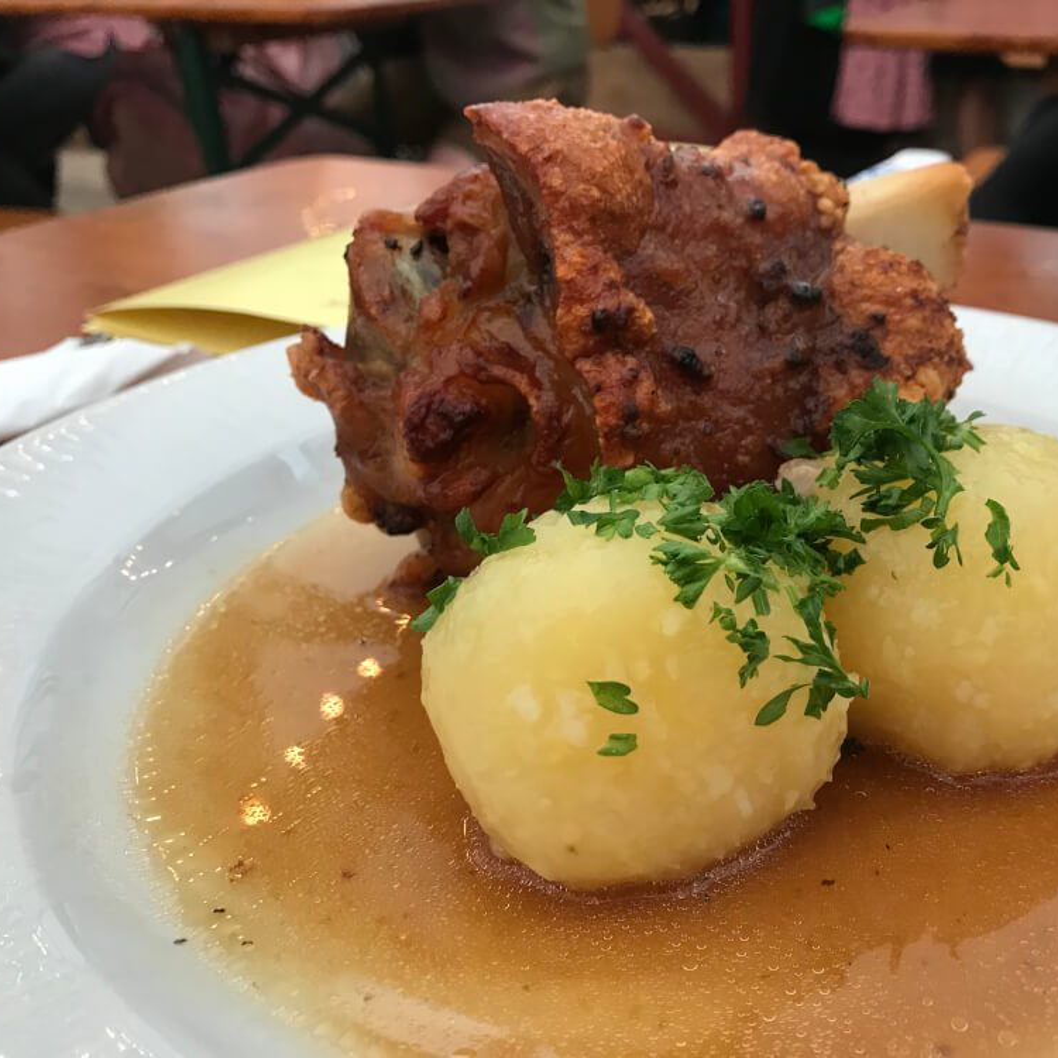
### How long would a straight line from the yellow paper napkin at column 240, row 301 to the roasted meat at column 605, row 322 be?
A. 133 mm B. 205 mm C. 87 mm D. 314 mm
B

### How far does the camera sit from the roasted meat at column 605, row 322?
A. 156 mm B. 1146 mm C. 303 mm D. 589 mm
C

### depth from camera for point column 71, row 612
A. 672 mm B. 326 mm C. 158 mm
B

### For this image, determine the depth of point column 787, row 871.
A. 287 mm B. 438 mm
A

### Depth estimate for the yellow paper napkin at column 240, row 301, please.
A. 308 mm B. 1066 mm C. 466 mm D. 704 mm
C

